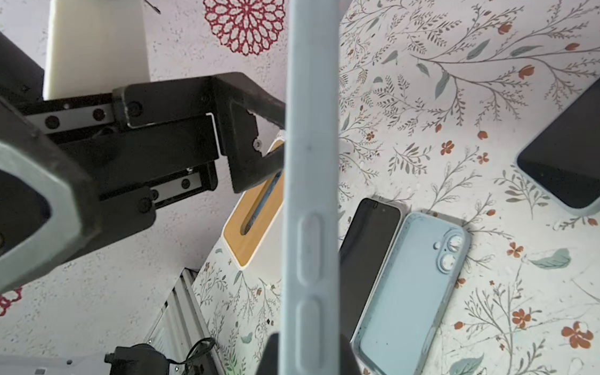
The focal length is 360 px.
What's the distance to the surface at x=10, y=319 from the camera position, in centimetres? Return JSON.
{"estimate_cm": 66.6}
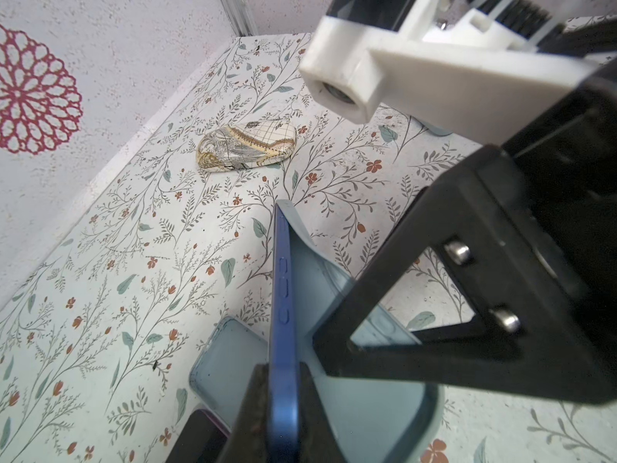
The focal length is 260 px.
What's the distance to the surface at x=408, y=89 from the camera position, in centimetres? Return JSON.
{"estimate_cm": 9.5}
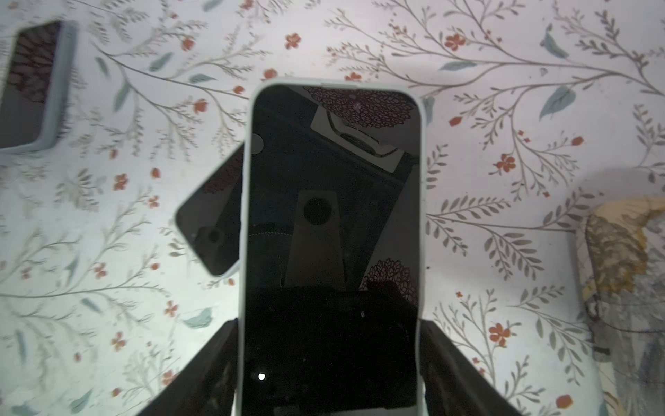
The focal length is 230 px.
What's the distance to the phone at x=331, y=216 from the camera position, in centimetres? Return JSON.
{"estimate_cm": 9.4}
